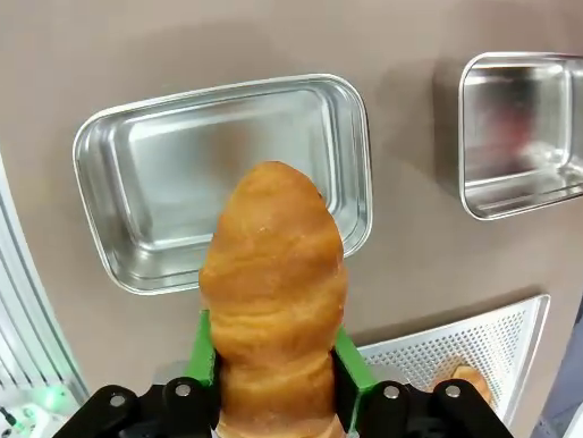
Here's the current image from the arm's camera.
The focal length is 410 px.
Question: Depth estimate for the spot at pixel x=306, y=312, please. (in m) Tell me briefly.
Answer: The spot at pixel x=306, y=312 appears at a camera distance of 0.113 m.

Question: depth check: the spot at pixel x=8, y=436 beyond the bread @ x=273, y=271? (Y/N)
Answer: Y

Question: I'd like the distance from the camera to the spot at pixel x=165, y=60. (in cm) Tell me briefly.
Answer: Looking through the camera, the spot at pixel x=165, y=60 is about 26.7 cm away.

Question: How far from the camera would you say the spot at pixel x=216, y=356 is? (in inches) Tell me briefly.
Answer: In camera coordinates, the spot at pixel x=216, y=356 has a depth of 4.6 in.

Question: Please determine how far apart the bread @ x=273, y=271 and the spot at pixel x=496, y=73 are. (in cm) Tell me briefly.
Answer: The distance from the bread @ x=273, y=271 to the spot at pixel x=496, y=73 is 30.4 cm.

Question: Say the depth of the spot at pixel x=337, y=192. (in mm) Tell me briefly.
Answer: The estimated depth of the spot at pixel x=337, y=192 from the camera is 308 mm.

